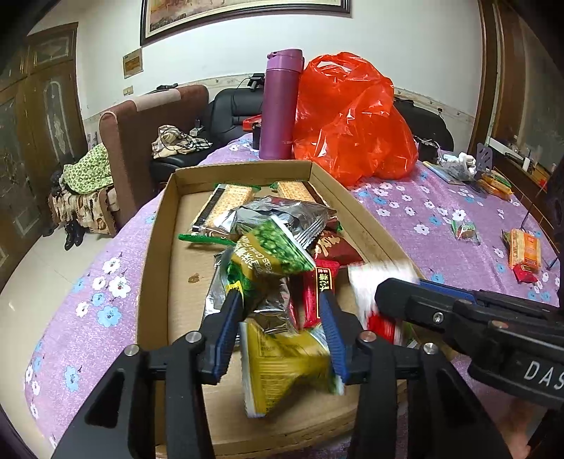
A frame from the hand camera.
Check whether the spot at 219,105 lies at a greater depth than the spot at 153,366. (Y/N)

Y.

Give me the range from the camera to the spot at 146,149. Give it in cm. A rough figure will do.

104 centimeters.

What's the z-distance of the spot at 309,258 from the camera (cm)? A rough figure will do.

14 centimeters.

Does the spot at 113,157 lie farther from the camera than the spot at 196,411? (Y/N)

Y.

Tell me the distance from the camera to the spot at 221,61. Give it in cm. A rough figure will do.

130 centimeters.

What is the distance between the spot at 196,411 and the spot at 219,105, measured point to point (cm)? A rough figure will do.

175 centimeters.

